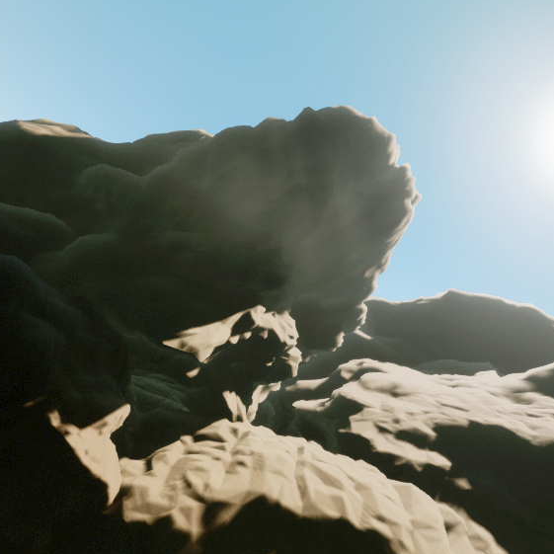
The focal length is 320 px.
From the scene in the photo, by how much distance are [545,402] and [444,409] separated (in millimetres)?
7531

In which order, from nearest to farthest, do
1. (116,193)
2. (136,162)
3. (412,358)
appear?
1. (116,193)
2. (136,162)
3. (412,358)

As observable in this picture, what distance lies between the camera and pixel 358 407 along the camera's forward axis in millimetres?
19094

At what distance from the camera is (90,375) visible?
11.9m

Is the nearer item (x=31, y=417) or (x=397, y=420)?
(x=31, y=417)

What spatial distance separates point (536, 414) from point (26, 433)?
25.3 metres

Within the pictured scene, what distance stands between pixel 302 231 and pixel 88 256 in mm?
13030

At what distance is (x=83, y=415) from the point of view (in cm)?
1041

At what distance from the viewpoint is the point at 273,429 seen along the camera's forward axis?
32266mm

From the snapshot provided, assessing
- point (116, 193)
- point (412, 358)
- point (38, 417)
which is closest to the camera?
point (38, 417)

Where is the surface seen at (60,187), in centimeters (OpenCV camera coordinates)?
(-1736, -724, 2527)

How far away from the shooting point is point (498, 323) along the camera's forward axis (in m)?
44.4

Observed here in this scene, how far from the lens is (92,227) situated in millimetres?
21173

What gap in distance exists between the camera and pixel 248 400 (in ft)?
58.6

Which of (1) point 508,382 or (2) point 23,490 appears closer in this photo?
(2) point 23,490

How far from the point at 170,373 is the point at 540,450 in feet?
61.5

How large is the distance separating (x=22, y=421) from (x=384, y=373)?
75.8 ft

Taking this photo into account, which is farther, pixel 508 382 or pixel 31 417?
pixel 508 382

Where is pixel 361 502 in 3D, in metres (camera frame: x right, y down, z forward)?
(3.14, 8.31, 11.81)

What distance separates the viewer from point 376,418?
18.0 m

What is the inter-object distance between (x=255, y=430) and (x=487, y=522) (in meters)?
10.4

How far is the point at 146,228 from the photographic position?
61.6ft

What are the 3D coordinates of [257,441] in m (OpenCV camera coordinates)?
(-0.85, 7.10, 13.74)
